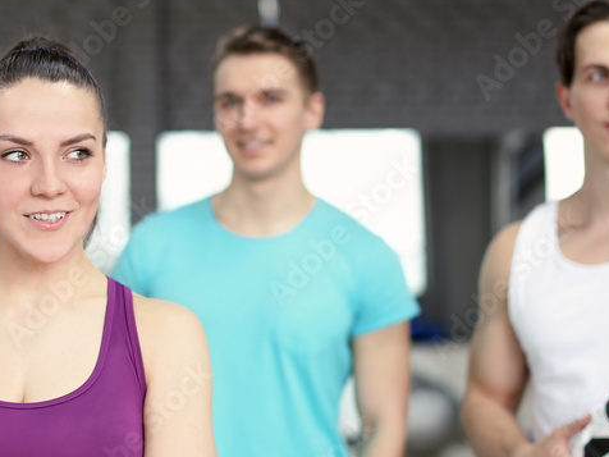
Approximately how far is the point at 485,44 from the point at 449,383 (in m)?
3.01

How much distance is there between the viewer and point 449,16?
9341 mm

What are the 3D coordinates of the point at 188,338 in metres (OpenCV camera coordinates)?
(-0.15, 0.14, 1.35)

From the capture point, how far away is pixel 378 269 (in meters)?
2.05

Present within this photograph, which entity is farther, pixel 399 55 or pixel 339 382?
pixel 399 55

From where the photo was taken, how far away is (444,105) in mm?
9331

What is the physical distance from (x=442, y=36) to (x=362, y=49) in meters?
0.69

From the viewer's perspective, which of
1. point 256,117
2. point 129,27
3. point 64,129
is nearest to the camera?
point 64,129

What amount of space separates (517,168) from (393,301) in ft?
25.2

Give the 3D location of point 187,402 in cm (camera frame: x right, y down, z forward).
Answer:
(-15, 22, 132)

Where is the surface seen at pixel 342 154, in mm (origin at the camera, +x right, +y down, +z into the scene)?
(318, -637, 9203)

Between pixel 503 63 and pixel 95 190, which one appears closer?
pixel 95 190

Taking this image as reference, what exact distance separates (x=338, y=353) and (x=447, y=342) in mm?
7272

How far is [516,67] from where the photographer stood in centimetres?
933

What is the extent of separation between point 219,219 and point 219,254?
0.31ft

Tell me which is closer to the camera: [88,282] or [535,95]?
[88,282]

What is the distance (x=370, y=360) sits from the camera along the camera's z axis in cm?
204

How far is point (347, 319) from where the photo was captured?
6.63 ft

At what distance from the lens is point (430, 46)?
30.6 feet

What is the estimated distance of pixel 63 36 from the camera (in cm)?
904

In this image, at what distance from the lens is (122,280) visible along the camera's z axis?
2118 mm

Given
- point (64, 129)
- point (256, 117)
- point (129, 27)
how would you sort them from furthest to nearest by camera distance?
point (129, 27) > point (256, 117) > point (64, 129)

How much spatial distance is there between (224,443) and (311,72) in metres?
0.76
